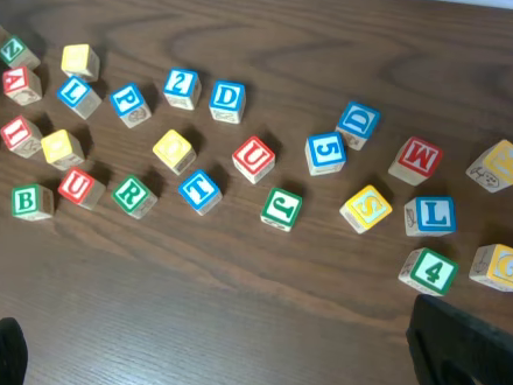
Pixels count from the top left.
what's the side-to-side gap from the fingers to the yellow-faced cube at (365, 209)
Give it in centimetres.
Right by 14.0 cm
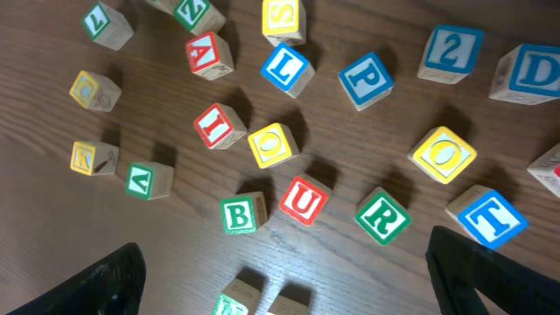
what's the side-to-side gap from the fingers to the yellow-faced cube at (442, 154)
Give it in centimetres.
Right by 11.2 cm
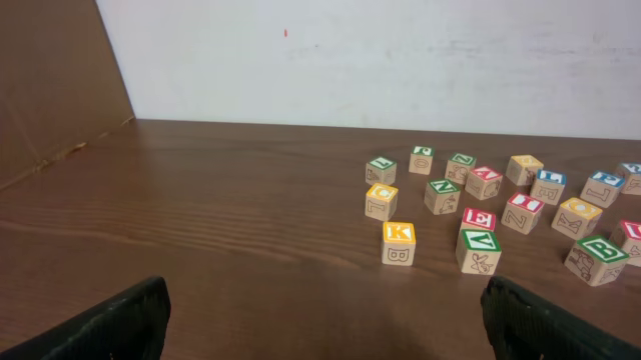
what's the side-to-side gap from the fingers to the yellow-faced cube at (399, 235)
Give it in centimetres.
Right by 7.3 cm
